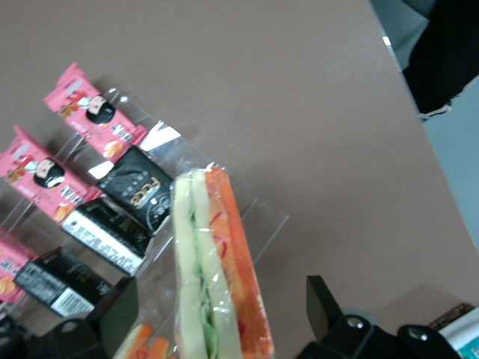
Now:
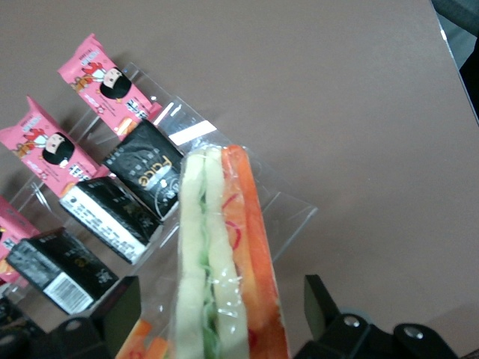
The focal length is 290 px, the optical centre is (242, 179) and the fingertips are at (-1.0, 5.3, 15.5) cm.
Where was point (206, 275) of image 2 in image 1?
[201, 282]
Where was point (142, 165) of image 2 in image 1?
[133, 187]
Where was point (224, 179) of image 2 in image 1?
[210, 200]
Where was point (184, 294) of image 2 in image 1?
[185, 298]
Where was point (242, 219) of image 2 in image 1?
[227, 233]
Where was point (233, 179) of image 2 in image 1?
[217, 199]
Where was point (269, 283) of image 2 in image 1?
[251, 283]
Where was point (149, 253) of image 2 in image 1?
[146, 264]
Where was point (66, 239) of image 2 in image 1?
[65, 258]
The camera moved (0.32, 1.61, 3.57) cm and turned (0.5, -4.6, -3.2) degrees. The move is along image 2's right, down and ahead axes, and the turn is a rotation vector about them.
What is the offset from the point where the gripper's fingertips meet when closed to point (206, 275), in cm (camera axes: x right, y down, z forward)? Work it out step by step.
In image 1: (201, 282)
Lens distortion: small
With the camera's turn undone = (201, 282) rotated by (-0.5, 4.6, 3.2) degrees = (219, 282)
Shift in x = 219 - 206 = 13 px
Pixels from centre = 219 - 242 = -23 px
Depth = (focal length * move right - pixels from centre * move ahead) / shift = (290 * 0.32 - (-23) * 3.57) / 13 = (92.8 - (-82.11)) / 13 = 174.91 / 13 = 13.5 cm
Right of the camera = (x - centre x) * depth / focal length = (206 - 242) * 13.5 / 290 = -1.7 cm
Down from the camera = (y - centre y) * depth / focal length = (275 - 179) * 13.5 / 290 = 4.5 cm
From the fingertips = (right, down, depth) - fingertips = (-1.7, 4.5, 13.5) - (-1.0, 5.3, 15.5) = (-0.7, -0.8, -2.0) cm
Between the fingers? maybe
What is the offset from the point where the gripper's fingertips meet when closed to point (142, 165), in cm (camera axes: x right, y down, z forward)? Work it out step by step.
In image 1: (133, 187)
Lens distortion: small
With the camera's turn undone = (133, 187) rotated by (-0.5, 4.6, 3.2) degrees = (158, 184)
Shift in y = 184 - 165 = 19 px
Pixels from centre = 184 - 179 = 5 px
Depth = (focal length * move down - pixels from centre * move ahead) / shift = (290 * 1.61 - 5 * 3.57) / 19 = (466.9 - 17.85) / 19 = 449.05 / 19 = 23.6 cm
Right of the camera = (x - centre x) * depth / focal length = (142 - 242) * 23.6 / 290 = -8.1 cm
Down from the camera = (y - centre y) * depth / focal length = (165 - 179) * 23.6 / 290 = -1.1 cm
From the fingertips = (right, down, depth) - fingertips = (-8.1, -1.1, 23.6) - (-1.0, 5.3, 15.5) = (-7.1, -6.4, 8.1) cm
Between the fingers? no
